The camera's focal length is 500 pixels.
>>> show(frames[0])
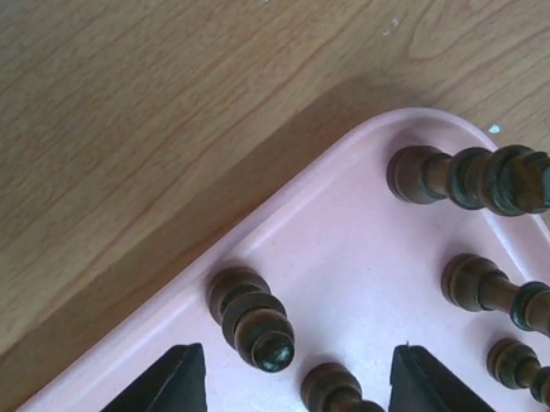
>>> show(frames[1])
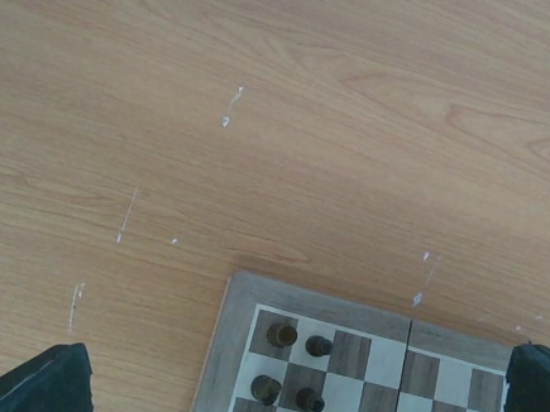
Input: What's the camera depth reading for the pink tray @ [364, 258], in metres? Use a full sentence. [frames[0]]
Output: From where the picture was taken, the pink tray @ [364, 258] is about 0.146 metres away.
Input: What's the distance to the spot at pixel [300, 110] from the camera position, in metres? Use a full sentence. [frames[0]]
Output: Looking through the camera, the spot at pixel [300, 110] is about 0.139 metres away.
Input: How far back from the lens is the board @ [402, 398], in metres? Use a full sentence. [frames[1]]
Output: The distance from the camera to the board @ [402, 398] is 0.366 metres.
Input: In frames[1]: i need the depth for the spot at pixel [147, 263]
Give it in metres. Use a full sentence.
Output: The estimated depth of the spot at pixel [147, 263] from the camera is 0.371 metres.
